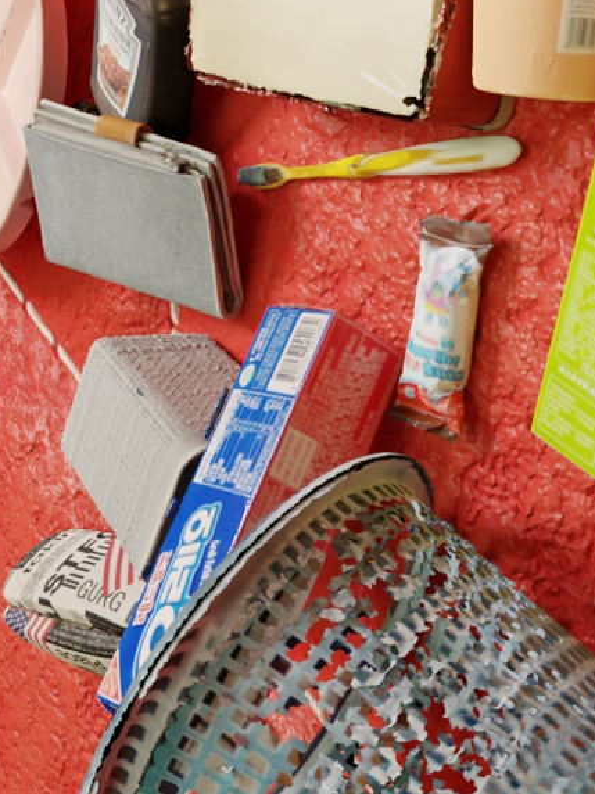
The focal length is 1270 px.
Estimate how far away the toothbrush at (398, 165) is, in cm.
63.1
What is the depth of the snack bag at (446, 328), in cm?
59.9
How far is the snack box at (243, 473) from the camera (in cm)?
60.2
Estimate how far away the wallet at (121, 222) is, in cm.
70.9
